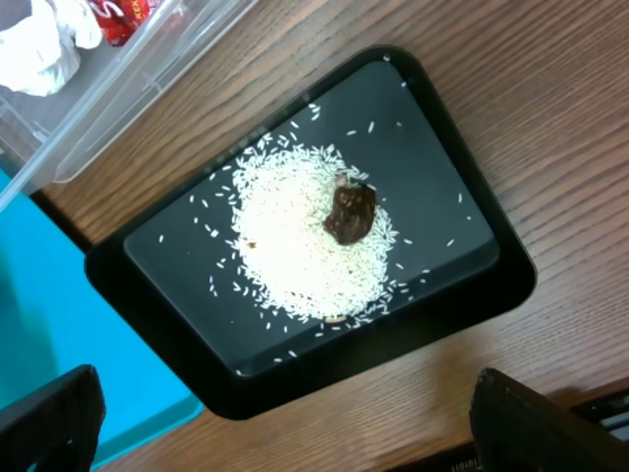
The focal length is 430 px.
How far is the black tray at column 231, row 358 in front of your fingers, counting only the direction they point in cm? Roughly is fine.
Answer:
Approx. 23 centimetres.
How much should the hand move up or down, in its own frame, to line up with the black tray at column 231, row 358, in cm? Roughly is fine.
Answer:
Shift 19 centimetres down.
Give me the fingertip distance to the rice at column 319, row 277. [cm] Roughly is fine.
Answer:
Around 24 centimetres, I'd say.
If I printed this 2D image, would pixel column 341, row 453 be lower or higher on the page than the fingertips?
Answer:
Pixel column 341, row 453 is lower in the 2D image.
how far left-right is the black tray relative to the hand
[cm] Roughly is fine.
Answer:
Looks like 5 centimetres left.
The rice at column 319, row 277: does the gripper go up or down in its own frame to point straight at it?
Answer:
The gripper should go down.
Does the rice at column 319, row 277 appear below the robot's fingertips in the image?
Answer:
No.
